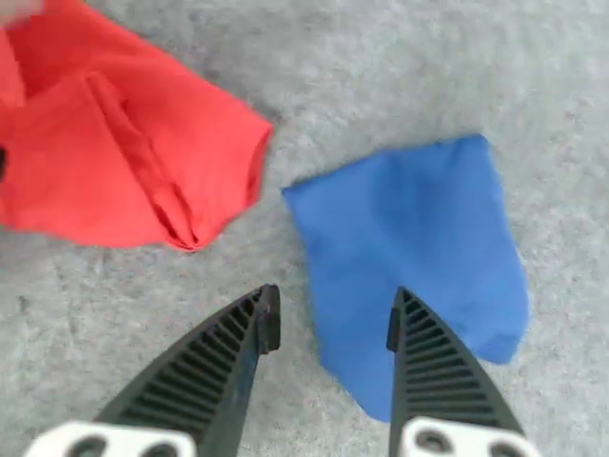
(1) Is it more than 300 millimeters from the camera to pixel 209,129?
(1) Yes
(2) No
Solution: (2) No
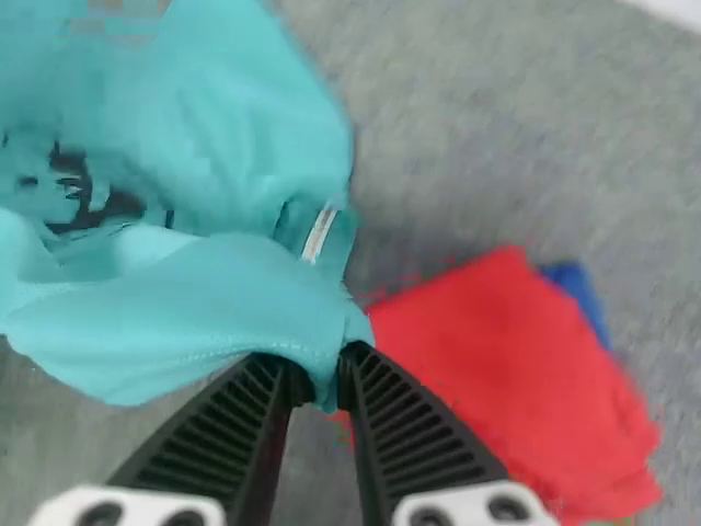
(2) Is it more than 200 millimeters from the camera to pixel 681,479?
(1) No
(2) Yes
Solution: (2) Yes
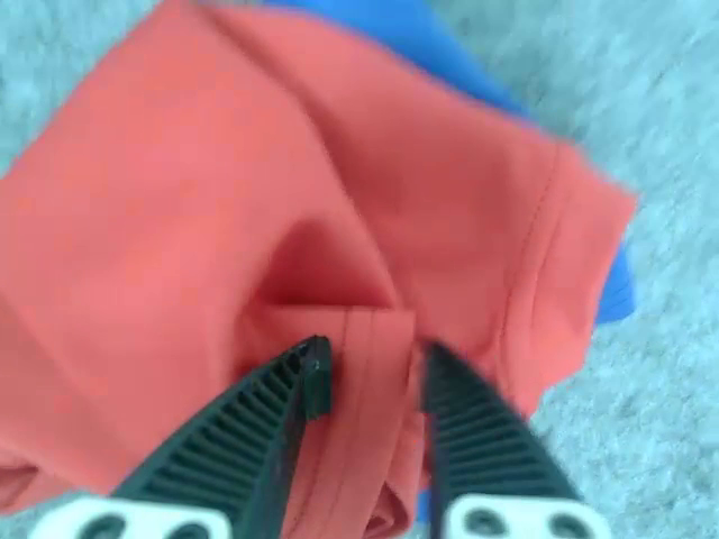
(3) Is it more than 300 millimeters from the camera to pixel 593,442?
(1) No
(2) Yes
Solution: (1) No
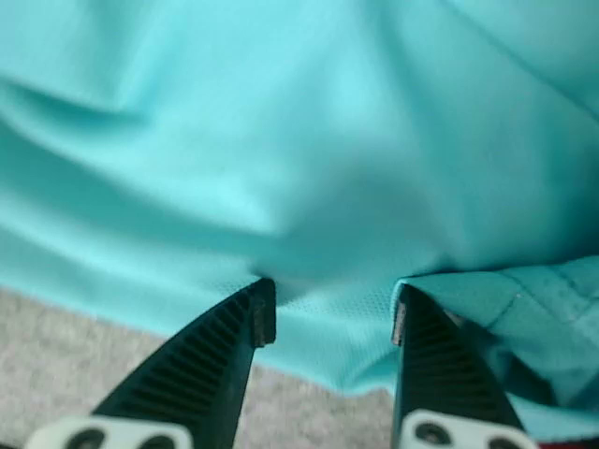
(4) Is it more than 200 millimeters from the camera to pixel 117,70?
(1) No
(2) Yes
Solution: (1) No
